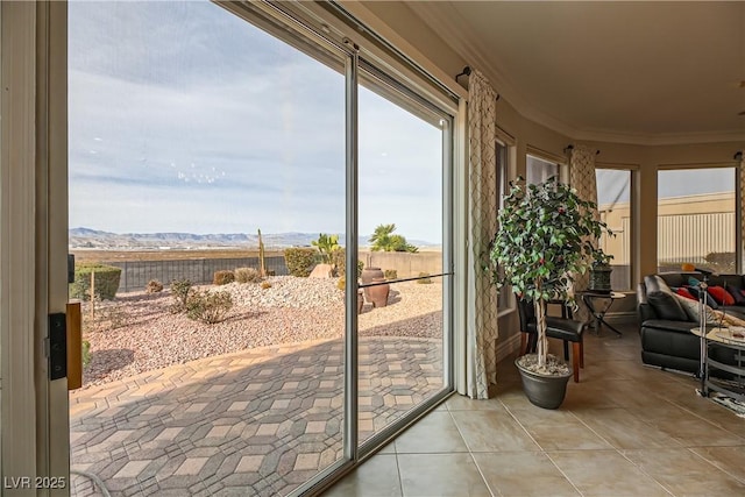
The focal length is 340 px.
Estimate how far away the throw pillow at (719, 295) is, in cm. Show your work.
Edges: (711, 286), (731, 305)
True span ≈ 36.1 cm
Span in pixels = √((731 − 711)² + (305 − 286)²) = 28 px
Depth = focal length × true span / span in pixels = 340 × 36.1 / 28 = 438.4 cm
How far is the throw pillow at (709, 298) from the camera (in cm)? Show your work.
Edges: (686, 288), (720, 305)
True span ≈ 47.2 cm
Span in pixels = √((720 − 686)² + (305 − 288)²) = 38 px
Depth = focal length × true span / span in pixels = 340 × 47.2 / 38 = 422.3 cm
